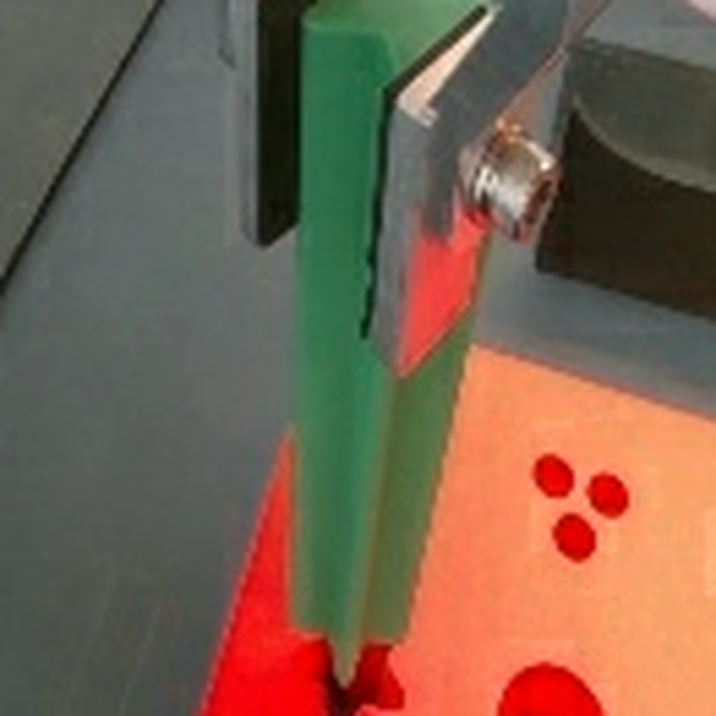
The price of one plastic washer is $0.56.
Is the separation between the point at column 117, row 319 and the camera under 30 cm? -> nope
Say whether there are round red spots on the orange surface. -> Yes, there are round red spots on the orange surface.
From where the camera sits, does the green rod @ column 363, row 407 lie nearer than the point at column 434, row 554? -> yep
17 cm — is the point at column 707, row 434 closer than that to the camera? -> nope
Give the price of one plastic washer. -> $0.56
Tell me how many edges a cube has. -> 12 edges
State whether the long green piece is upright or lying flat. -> Upright
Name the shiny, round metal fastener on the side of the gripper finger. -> A screw
